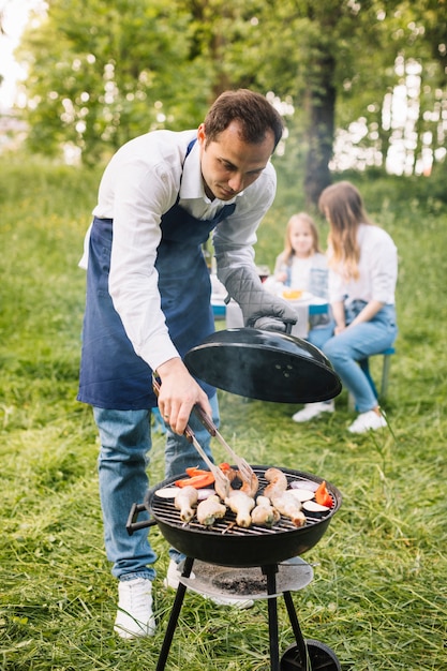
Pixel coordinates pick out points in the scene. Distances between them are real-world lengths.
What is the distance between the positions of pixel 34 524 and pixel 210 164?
2202mm

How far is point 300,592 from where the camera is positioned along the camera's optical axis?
2.83 meters

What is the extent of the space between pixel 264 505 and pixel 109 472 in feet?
2.75

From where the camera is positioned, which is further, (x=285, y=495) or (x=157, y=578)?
(x=157, y=578)

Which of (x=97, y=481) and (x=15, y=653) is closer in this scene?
(x=15, y=653)

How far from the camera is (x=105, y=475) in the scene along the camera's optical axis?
2521mm

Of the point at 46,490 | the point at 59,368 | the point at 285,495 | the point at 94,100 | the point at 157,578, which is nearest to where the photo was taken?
the point at 285,495

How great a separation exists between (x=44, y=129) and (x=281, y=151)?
491 centimetres

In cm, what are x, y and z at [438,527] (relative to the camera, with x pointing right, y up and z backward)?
(113, -101, -335)

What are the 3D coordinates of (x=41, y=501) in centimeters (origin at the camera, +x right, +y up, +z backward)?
(-102, -93, -357)

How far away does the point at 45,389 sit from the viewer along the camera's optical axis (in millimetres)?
5199

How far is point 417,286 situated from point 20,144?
10.6 m

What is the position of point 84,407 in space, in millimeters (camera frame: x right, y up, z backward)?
(-1068, -555, -4898)

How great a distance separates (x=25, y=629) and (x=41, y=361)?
335cm

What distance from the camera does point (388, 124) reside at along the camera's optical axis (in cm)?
1978

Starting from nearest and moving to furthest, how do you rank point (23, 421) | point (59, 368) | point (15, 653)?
point (15, 653), point (23, 421), point (59, 368)

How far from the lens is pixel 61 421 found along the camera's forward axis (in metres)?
4.70

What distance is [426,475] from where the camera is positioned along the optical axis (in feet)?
13.0

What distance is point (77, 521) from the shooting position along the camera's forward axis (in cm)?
338

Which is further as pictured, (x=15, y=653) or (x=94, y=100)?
(x=94, y=100)

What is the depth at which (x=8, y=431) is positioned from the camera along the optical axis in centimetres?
457

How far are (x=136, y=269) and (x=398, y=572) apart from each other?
1.96m

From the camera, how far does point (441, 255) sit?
9.77 metres
